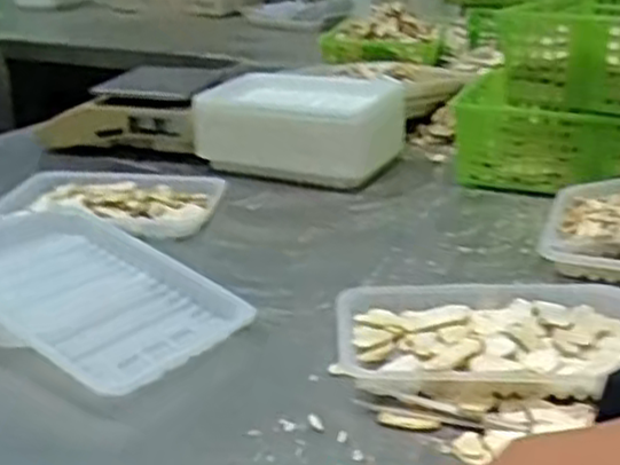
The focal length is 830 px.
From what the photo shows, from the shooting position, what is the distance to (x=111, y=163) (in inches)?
46.51

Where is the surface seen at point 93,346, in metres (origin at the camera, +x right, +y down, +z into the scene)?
(-0.163, 0.086, 0.620)

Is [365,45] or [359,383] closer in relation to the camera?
[359,383]

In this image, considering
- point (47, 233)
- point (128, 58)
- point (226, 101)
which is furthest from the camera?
point (128, 58)

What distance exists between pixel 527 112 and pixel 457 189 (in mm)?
124

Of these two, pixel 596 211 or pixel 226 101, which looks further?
pixel 226 101

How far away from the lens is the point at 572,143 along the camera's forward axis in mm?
951

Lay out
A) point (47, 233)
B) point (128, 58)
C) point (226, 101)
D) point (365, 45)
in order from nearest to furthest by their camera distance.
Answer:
point (47, 233), point (226, 101), point (365, 45), point (128, 58)

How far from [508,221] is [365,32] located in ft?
2.678

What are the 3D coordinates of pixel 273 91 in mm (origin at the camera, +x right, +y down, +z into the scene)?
(-52, -200, 1176)

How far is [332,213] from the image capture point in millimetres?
952

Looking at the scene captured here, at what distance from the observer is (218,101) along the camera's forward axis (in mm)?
1057

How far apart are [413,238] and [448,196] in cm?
15.7

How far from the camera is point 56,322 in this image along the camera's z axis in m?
0.628

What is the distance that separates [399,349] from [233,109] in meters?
0.530

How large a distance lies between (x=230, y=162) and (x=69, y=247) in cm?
38.1

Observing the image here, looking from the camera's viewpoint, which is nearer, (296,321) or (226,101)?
(296,321)

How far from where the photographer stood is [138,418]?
0.544 meters

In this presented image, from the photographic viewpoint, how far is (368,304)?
2.246ft

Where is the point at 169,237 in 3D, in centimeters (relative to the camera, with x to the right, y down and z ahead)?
(-14.8, 0.5, 86.7)

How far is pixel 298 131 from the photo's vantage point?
102.1 cm

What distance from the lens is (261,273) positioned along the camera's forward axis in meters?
0.794

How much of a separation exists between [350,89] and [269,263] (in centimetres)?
41.0
